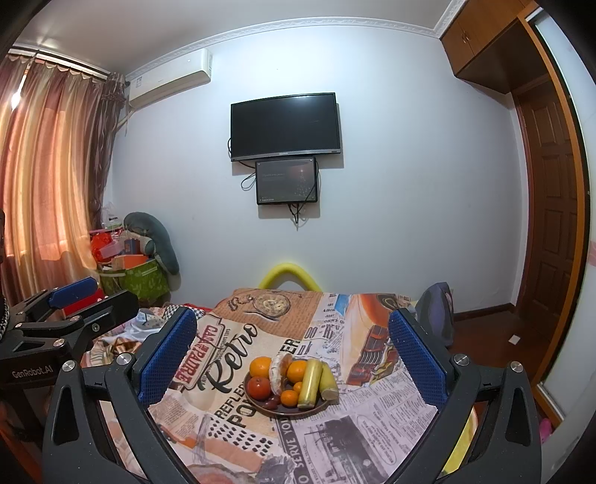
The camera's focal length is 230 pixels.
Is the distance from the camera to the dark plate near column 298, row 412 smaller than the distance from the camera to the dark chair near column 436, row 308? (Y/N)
Y
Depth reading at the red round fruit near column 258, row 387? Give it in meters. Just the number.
0.387
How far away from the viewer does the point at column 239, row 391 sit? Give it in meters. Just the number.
0.415
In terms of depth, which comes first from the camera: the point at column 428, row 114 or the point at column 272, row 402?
point at column 272, row 402
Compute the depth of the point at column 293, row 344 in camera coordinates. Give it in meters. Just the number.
0.613
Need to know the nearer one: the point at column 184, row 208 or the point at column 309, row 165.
point at column 309, row 165
